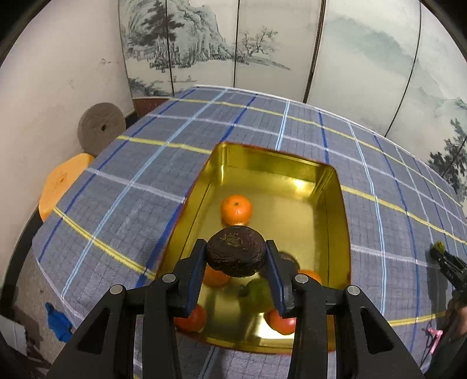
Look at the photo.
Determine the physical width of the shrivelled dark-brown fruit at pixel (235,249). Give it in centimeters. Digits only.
3.6
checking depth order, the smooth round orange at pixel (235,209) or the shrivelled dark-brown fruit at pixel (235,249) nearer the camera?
shrivelled dark-brown fruit
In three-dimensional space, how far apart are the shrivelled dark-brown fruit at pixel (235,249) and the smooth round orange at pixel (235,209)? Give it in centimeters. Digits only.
10.0
